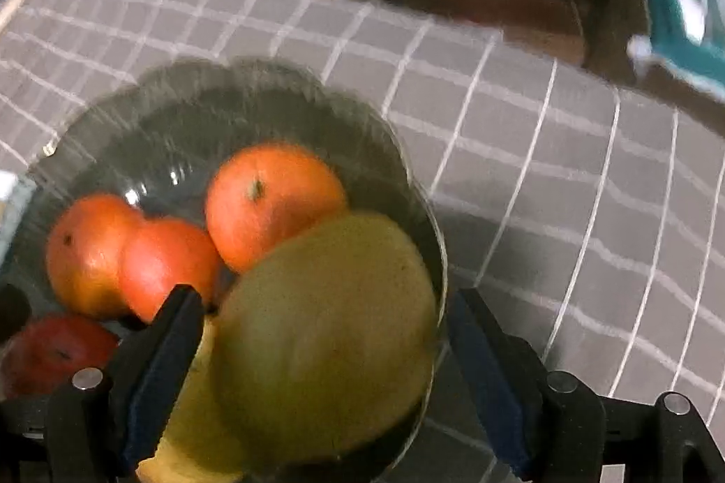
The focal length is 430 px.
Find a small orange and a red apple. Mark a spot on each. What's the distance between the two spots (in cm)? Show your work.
Small orange: at (270, 192), depth: about 17.1 cm
Red apple: at (53, 346), depth: about 14.5 cm
Difference across the image: about 11.2 cm
Depth difference = 17.1 - 14.5 = 2.6 cm
Straight-line distance = sqrt(difference across the image^2 + depth difference^2) = sqrt(11.2^2 + 2.6^2) = 11.5 cm
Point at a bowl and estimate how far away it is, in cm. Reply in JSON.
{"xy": [153, 142], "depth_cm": 26.2}
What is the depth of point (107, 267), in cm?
17.5
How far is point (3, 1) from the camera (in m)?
0.365
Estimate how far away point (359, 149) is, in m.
0.190
